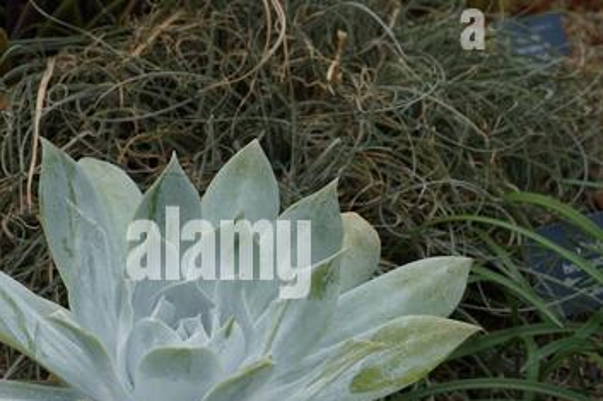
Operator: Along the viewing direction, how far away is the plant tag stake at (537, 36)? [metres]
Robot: 2.26m
